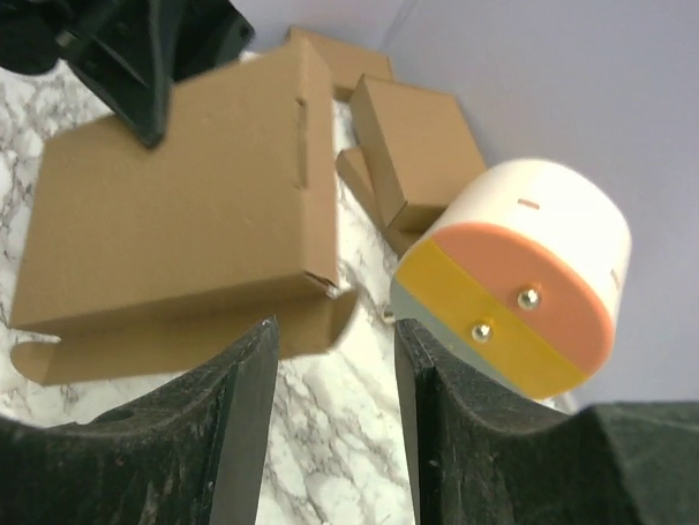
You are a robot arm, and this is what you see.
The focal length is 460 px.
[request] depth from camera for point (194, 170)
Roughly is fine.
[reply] 24 centimeters.
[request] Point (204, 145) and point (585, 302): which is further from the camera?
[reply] Point (585, 302).
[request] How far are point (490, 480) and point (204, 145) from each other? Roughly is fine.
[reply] 23 centimeters.
